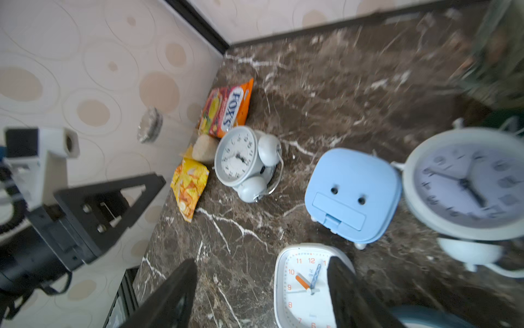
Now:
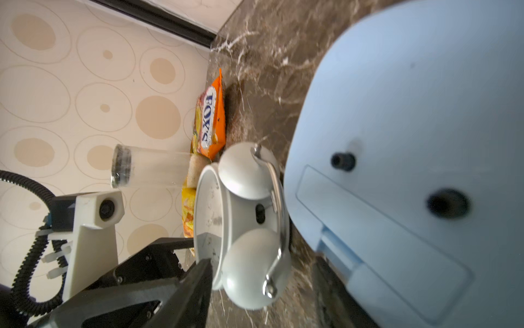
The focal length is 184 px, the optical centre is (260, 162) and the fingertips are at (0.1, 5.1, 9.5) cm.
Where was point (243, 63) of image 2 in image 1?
[272, 82]
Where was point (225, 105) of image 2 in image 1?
[249, 104]
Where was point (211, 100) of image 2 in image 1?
[238, 98]
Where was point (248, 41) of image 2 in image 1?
[279, 70]
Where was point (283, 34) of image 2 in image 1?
[313, 80]
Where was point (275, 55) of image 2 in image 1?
[304, 88]
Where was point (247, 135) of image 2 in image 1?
[272, 129]
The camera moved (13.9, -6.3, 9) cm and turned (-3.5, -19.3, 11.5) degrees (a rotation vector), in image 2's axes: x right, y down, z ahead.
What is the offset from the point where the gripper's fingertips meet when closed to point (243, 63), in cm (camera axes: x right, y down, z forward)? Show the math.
In image 1: (272, 82)
Lens distortion: small
With the camera's turn undone = (272, 82) rotated by (3.5, 19.3, -11.5) degrees = (319, 55)
Shift in x = 319 - 243 = 76 px
Pixels from centre = 319 - 260 = 59 px
Depth = (focal length * move right - pixels from centre * move ahead) / shift = (184 * 13.9 - 59 * 9) / 76 = (2557.6 - 531) / 76 = 2026.6 / 76 = 26.7 cm
Right of the camera: about -2.5 cm
Down from the camera: about -13.5 cm
From the fingertips = (right, down, depth) - fingertips = (-2.5, -13.5, 26.7) - (0.1, 5.1, 9.5) = (-2.6, -18.6, 17.2) cm
Between the fingers? no
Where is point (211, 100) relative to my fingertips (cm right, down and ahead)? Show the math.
In image 1: (238, 98)
Lens distortion: small
With the camera's turn undone = (238, 98) rotated by (3.5, 19.3, -11.5) degrees = (286, 84)
Shift in x = 286 - 211 = 75 px
Pixels from centre = 286 - 260 = 26 px
Depth = (focal length * move right - pixels from centre * move ahead) / shift = (184 * 13.9 - 26 * 9) / 75 = (2557.6 - 234) / 75 = 2323.6 / 75 = 31.0 cm
Right of the camera: about -8.3 cm
Down from the camera: about -9.8 cm
From the fingertips = (right, down, depth) - fingertips = (-8.3, -9.8, 31.0) - (0.1, 5.1, 9.5) = (-8.4, -14.9, 21.5) cm
Between the fingers? no
